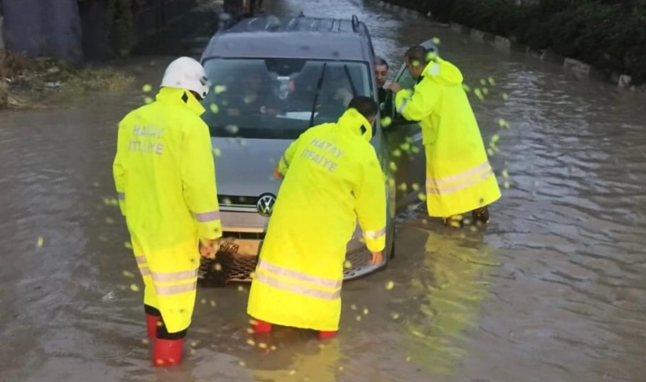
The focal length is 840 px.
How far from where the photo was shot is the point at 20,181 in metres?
9.20

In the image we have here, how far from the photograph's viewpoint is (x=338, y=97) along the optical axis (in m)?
6.69

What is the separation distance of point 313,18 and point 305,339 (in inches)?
148

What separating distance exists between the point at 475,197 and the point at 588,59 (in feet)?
40.7

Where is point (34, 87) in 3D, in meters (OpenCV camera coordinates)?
(-5.05, -1.82, 14.65)

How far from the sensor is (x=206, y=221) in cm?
447

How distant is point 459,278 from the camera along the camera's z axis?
21.5 ft

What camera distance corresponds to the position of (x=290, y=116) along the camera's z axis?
6.54 m

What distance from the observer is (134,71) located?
1825 cm

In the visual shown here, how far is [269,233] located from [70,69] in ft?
41.0

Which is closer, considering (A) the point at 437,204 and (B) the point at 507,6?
(A) the point at 437,204

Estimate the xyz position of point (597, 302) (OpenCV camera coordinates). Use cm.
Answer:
(201, 82, 611)

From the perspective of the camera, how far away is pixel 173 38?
2559cm

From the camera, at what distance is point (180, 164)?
4.42 m

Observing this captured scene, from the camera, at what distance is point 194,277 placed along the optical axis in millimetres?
4652

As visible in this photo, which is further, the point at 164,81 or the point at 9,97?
the point at 9,97

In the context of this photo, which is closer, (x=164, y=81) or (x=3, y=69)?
(x=164, y=81)

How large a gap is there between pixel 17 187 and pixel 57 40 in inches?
337

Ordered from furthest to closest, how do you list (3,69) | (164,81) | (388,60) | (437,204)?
(388,60), (3,69), (437,204), (164,81)

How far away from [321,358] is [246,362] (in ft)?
1.51

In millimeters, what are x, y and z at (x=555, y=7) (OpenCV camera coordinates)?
(6166, -4859, 22125)

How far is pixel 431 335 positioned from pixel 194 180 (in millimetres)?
2067

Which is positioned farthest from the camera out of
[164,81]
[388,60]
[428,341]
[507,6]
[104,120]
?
[507,6]
